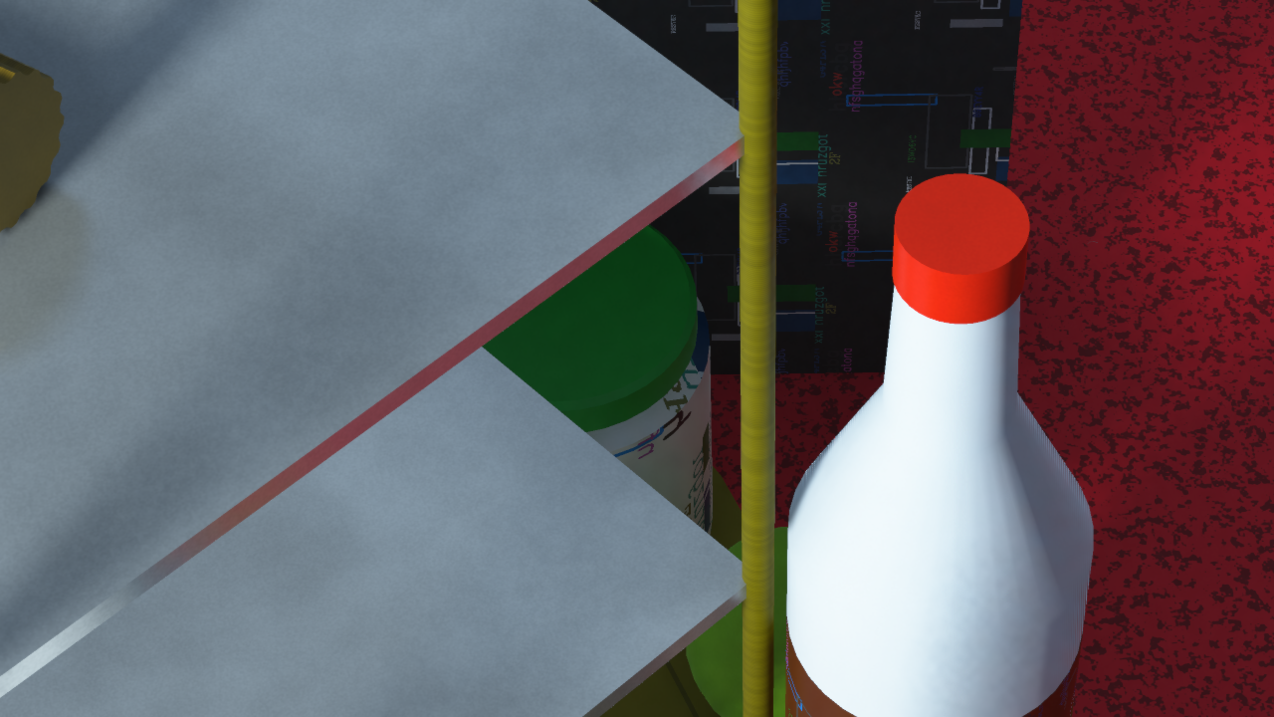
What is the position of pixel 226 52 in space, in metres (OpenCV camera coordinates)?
(-0.090, -0.067, 0.740)

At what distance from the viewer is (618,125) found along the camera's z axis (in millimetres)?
722

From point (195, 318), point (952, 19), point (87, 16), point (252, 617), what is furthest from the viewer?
point (952, 19)

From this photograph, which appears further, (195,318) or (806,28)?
(806,28)

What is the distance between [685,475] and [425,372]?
1.100ft

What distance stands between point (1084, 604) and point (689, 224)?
25.3 centimetres

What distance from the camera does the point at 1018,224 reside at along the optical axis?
2.456 ft

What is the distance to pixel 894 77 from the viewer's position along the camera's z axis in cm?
100.1

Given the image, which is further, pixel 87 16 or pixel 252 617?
pixel 252 617

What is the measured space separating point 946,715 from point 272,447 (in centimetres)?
23.3

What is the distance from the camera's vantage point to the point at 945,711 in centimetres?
83.3

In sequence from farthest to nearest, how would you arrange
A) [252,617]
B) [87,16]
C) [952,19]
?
[952,19] → [252,617] → [87,16]

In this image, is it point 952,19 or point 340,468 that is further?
point 952,19

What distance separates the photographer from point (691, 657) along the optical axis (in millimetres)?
1000

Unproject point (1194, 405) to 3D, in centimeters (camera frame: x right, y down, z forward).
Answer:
(18.2, 1.5, 109.7)

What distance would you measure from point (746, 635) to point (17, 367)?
247 mm

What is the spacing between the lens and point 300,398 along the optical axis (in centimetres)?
67.7

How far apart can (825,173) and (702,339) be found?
0.239ft

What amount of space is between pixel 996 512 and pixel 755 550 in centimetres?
6.7

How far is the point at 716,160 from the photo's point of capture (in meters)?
0.72

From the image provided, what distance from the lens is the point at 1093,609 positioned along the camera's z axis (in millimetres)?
1048

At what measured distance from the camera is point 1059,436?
1091mm

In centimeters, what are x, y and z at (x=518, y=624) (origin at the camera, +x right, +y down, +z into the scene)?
(-3.0, 6.7, 84.2)
